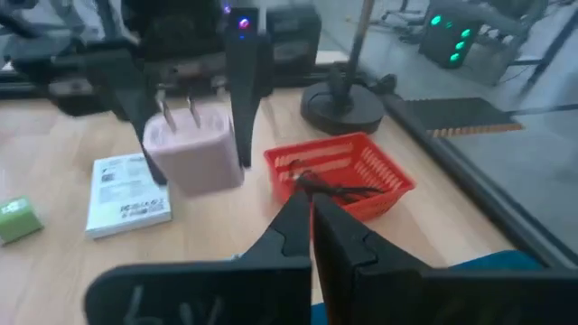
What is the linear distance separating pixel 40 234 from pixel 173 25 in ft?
0.917

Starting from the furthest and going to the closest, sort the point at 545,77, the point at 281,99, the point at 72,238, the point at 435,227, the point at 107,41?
the point at 545,77
the point at 281,99
the point at 435,227
the point at 72,238
the point at 107,41

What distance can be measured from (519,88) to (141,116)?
12.370ft

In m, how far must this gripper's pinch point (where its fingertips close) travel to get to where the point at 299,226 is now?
0.035

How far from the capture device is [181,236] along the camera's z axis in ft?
1.061

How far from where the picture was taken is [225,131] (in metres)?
0.149

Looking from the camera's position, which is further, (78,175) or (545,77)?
(545,77)

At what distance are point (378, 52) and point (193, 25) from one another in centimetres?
353.2

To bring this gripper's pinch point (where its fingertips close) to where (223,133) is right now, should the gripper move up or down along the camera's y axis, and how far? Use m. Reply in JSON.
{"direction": "up", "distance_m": 0.033}

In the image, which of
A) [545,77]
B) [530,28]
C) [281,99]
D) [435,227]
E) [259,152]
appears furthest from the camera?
[545,77]

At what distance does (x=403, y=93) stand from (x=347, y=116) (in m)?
2.374

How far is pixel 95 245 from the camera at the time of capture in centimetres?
30.5

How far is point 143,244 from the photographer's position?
1.021 ft

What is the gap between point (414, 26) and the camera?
3765 millimetres

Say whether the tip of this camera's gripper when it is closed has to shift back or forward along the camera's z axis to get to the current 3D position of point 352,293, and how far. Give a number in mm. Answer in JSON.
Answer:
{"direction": "back", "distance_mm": 47}

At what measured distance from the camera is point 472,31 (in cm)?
292.9

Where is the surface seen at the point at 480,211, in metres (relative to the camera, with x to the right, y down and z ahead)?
(0.259, 0.068, 0.393)

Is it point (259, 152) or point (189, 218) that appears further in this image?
point (259, 152)

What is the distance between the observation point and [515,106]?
264.7 cm

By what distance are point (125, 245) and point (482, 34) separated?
3.788 meters

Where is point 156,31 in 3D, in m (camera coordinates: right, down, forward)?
(-0.084, -0.083, 0.186)

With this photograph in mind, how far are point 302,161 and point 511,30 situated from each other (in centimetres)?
332.0

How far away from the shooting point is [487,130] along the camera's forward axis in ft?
7.484

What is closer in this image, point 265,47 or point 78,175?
point 265,47

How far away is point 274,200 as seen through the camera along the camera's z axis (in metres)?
0.377

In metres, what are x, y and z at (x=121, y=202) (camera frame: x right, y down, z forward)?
(-0.190, 0.047, 0.331)

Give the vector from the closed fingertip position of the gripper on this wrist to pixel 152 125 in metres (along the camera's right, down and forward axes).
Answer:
(-0.082, -0.037, 0.043)
